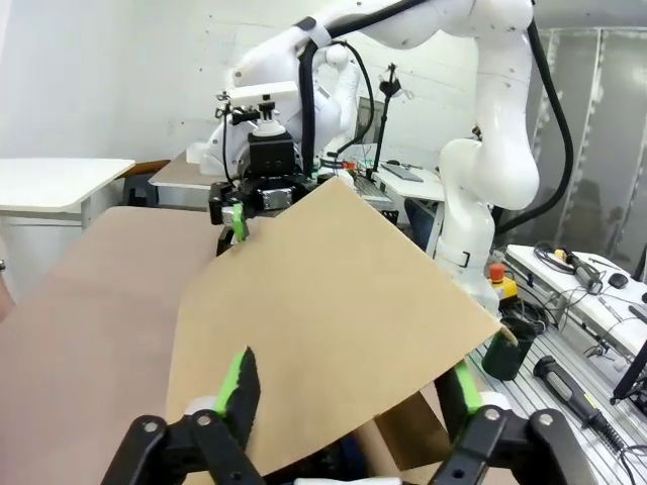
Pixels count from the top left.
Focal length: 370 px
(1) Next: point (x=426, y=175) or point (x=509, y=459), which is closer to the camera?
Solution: point (x=509, y=459)
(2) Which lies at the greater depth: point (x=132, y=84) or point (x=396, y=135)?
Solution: point (x=396, y=135)
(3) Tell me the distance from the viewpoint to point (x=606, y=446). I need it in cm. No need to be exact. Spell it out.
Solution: forty-four centimetres
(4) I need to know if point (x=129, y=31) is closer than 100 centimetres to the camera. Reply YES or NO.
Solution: NO
